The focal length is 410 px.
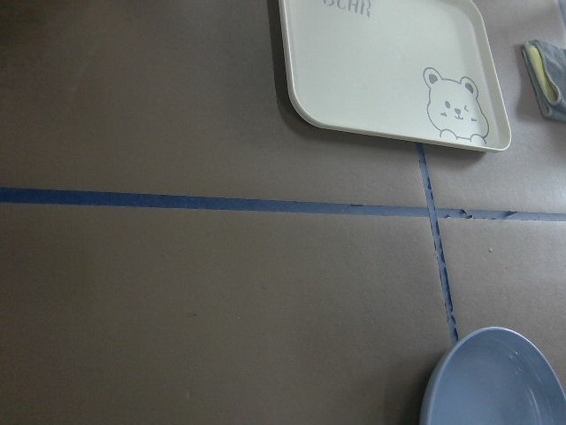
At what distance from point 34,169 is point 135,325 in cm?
12.1

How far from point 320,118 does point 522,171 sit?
0.990 feet

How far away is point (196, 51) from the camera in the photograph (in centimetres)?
34.8

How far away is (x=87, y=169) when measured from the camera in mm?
284

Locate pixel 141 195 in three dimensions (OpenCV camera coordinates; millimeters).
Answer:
(-102, -14, 295)

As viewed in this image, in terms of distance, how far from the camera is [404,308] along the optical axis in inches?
14.91

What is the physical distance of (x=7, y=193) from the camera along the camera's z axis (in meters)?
0.258

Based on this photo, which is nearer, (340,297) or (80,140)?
(80,140)

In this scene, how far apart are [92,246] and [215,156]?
0.376ft

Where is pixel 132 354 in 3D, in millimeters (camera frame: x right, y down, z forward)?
(-98, 90, 266)

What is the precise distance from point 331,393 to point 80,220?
0.225 meters

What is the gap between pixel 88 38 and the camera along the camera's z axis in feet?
1.012

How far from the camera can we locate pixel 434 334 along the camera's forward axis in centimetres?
38.7

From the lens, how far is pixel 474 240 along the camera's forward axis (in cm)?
44.7

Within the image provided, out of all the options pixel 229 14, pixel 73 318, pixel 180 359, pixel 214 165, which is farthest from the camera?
pixel 229 14

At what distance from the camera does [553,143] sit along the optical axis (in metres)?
0.573

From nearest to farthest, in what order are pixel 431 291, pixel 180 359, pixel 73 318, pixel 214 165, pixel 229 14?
1. pixel 73 318
2. pixel 180 359
3. pixel 214 165
4. pixel 229 14
5. pixel 431 291

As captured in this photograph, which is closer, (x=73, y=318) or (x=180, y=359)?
(x=73, y=318)

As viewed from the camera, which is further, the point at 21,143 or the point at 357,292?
the point at 357,292

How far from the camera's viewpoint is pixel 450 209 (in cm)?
44.2

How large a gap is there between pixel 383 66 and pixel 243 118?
190mm

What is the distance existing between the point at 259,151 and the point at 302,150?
44mm

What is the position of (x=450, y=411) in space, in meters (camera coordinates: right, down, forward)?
(0.149, 0.175, 0.367)
